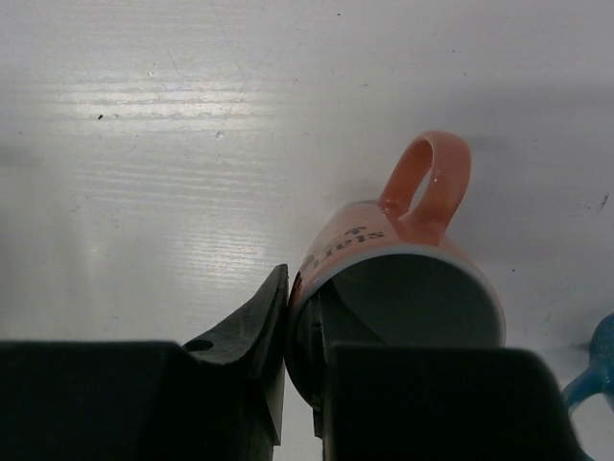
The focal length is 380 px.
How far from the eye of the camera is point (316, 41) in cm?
17.3

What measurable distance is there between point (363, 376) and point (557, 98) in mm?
196

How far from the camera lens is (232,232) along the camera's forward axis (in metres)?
0.199

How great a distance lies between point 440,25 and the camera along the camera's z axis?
16.9cm

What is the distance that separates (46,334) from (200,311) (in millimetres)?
95

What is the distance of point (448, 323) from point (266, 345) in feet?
0.305

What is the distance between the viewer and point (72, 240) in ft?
0.667

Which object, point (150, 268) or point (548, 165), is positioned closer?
point (548, 165)

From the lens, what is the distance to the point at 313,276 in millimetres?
110

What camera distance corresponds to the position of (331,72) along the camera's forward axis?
176 millimetres

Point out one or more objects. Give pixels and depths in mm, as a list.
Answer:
- salmon-pink mug (403, 279): 171 mm

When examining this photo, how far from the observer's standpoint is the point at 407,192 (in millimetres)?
162

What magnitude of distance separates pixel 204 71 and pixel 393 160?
10.0 cm

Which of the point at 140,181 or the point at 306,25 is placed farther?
the point at 140,181

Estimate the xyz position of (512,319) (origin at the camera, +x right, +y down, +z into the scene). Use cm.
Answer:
(11.0, 5.0, 20.7)

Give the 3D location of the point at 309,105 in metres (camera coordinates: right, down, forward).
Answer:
(-0.003, -0.059, 0.181)

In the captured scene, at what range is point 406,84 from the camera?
0.580 feet

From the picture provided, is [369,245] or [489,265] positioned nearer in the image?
[369,245]
